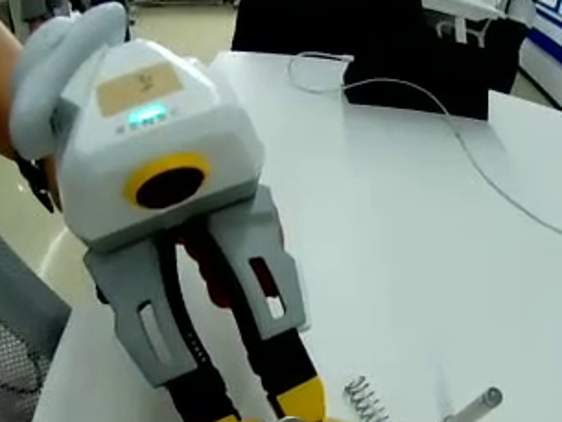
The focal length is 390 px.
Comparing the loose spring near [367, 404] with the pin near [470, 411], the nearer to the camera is the pin.
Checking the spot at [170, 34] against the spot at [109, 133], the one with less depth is the spot at [109, 133].
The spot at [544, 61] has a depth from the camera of 276.8 centimetres.
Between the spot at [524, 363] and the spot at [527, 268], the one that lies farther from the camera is the spot at [527, 268].
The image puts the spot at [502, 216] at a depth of 36.7 centimetres.
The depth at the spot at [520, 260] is 32.0 centimetres.
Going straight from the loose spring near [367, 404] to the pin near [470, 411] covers 6.3 centimetres.
